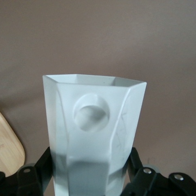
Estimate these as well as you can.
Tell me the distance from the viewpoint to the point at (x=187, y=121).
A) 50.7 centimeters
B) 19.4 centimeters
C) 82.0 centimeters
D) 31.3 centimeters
A
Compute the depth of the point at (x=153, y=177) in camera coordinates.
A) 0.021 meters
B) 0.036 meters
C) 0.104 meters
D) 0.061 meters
C
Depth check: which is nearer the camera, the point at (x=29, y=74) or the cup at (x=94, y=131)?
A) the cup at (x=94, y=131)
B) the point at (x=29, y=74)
A
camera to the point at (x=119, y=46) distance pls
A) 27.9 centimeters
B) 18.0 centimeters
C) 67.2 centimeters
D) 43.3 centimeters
D
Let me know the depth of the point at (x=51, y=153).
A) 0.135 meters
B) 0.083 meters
A
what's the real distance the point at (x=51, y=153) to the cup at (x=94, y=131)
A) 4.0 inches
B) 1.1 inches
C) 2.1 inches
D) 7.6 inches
C
